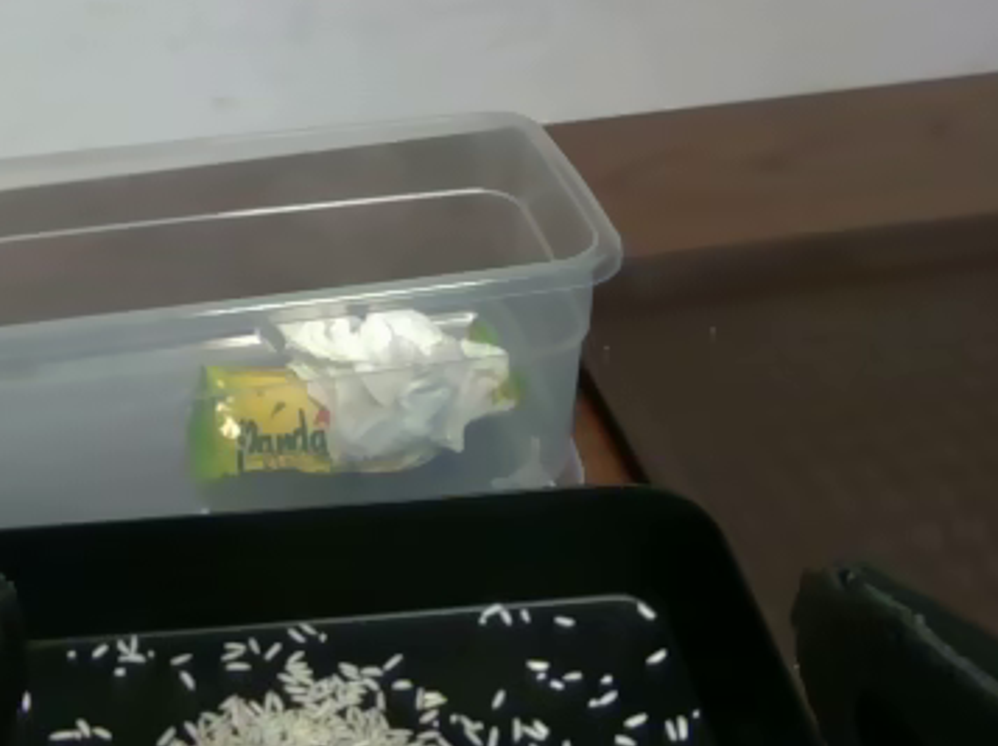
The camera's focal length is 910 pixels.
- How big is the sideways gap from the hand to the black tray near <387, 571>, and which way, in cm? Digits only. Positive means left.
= +0.5
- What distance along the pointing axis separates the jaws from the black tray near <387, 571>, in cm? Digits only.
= 14.4
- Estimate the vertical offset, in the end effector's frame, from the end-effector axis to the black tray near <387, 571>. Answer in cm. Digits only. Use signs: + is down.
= +13.1
